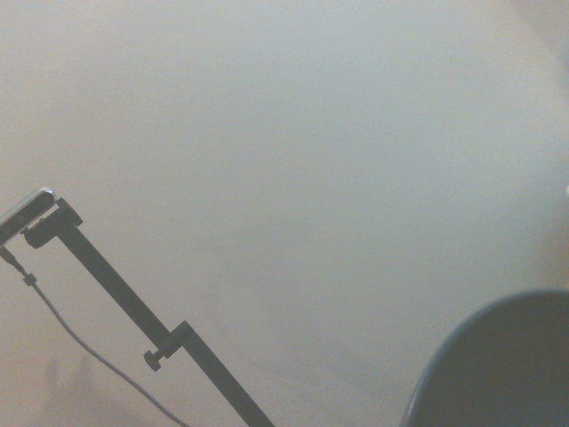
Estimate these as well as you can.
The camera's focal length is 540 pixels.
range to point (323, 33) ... 954 millimetres
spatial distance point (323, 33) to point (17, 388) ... 759 millimetres
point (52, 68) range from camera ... 887 millimetres
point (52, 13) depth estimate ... 900 millimetres
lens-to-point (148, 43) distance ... 912 millimetres
